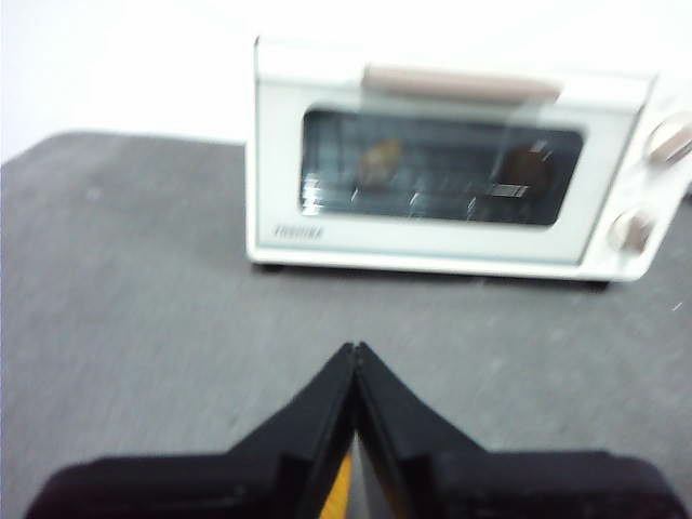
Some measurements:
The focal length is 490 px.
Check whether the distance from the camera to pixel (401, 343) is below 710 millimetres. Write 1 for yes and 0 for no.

1

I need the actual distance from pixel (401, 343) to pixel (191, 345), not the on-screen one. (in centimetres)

Close to 16.0 centimetres.

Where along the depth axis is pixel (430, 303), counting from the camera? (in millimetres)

Looks like 441 millimetres.

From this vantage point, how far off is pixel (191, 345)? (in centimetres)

Estimated at 36.4 centimetres.

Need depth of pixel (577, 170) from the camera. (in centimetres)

Looks like 39.8 centimetres.

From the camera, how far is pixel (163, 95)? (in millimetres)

It's roughly 719 millimetres from the lens.

